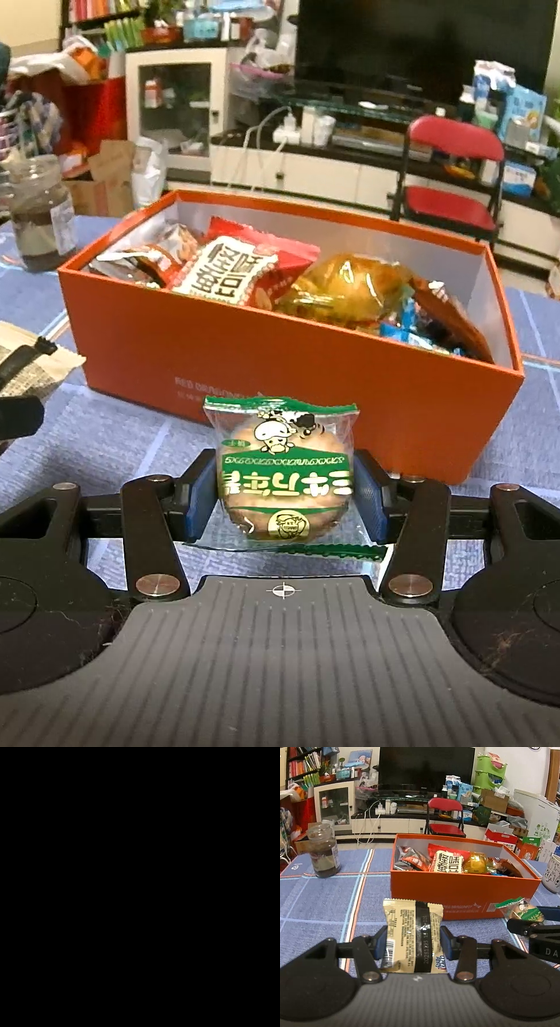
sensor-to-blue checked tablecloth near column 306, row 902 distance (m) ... 0.293
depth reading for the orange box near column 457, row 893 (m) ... 0.252
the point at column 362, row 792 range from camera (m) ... 1.329
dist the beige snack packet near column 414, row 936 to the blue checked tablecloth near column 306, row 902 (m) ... 0.295
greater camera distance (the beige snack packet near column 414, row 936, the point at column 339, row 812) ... point at column 339, row 812
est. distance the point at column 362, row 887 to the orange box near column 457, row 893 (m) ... 0.216
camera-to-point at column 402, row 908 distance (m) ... 0.160
